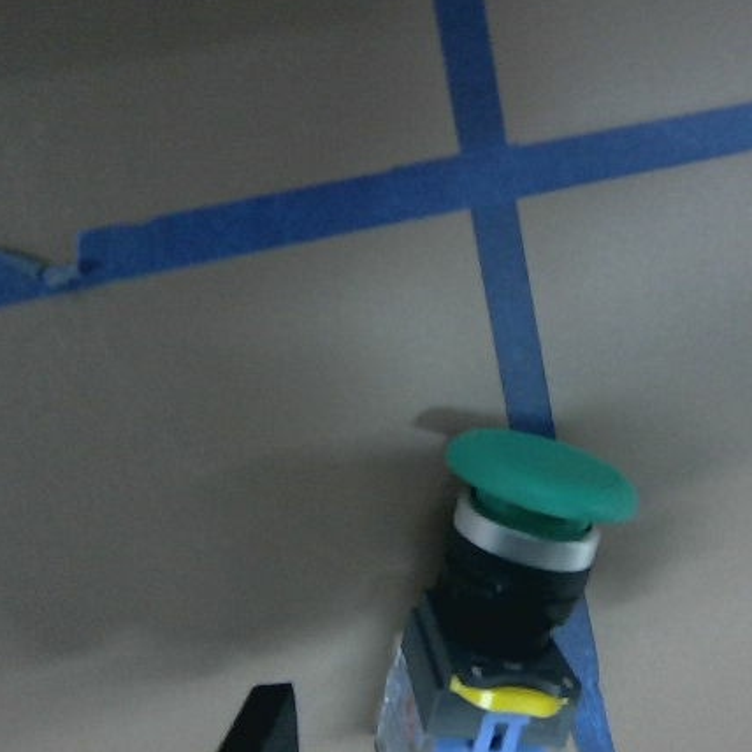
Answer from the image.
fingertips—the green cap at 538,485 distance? 4.3 centimetres
